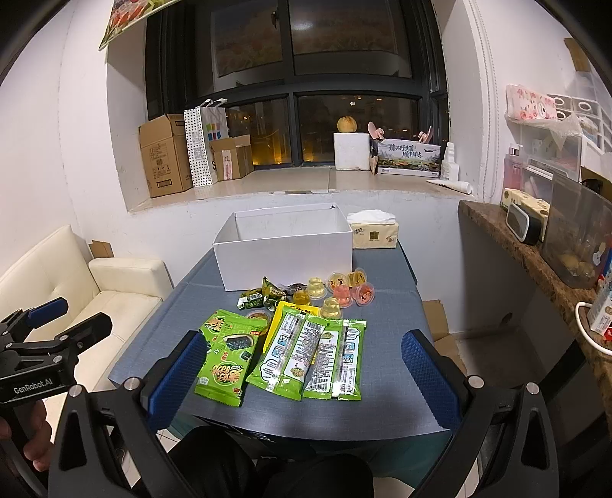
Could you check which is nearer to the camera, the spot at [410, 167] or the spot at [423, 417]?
the spot at [423, 417]
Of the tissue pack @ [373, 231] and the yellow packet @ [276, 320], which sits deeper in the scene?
the tissue pack
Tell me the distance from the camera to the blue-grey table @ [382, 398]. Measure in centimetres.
around 27.4 centimetres
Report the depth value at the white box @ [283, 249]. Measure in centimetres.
around 46.1 centimetres
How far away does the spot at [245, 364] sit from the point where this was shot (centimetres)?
around 31.5 centimetres
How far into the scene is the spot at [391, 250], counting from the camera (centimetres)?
around 61.3 centimetres
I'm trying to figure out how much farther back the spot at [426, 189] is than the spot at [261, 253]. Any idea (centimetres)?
around 24.9 centimetres
